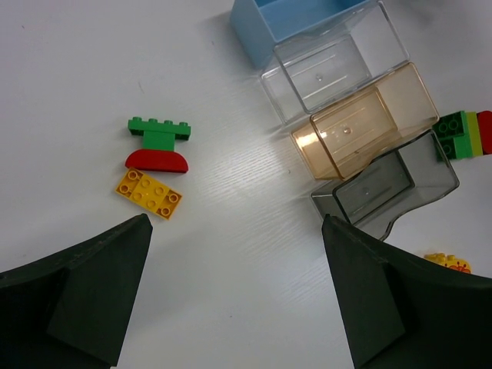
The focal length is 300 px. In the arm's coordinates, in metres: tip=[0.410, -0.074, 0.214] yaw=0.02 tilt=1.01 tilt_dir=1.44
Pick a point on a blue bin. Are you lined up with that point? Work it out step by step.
Blue bin: at (264, 23)
Going straight down, the gripper lands at: (203, 222)
Error right in the image ≈ 0.054 m
Error up in the image ≈ 0.202 m
Image right, in the arm's axes = (cos(yaw), sin(yaw)) = (cos(0.02), sin(0.02)) = (1.000, 0.020)
Image up, in the arm's axes = (-sin(yaw), cos(yaw)) = (-0.020, 1.000)
Move = error right · image right + error up · image up = 0.054 · (1.000, 0.020) + 0.202 · (-0.020, 1.000) = (0.050, 0.203) m
Target = tip + move = (0.410, -0.074) + (0.050, 0.203) = (0.460, 0.129) m
Length of the move = √(0.050² + 0.203²) = 0.209 m
Lined up (within 0.02 m)? 0.209 ≥ 0.02, so no
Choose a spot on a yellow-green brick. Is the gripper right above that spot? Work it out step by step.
Yellow-green brick: at (472, 122)
Going straight down, the gripper lands at: (203, 222)
Error right in the image ≈ 0.374 m
Error up in the image ≈ 0.134 m
Image right, in the arm's axes = (cos(yaw), sin(yaw)) = (cos(0.02), sin(0.02)) = (1.000, 0.020)
Image up, in the arm's axes = (-sin(yaw), cos(yaw)) = (-0.020, 1.000)
Move = error right · image right + error up · image up = 0.374 · (1.000, 0.020) + 0.134 · (-0.020, 1.000) = (0.371, 0.141) m
Target = tip + move = (0.410, -0.074) + (0.371, 0.141) = (0.781, 0.067) m
Length of the move = √(0.371² + 0.141²) = 0.397 m
Lined up (within 0.02 m)? 0.397 ≥ 0.02, so no
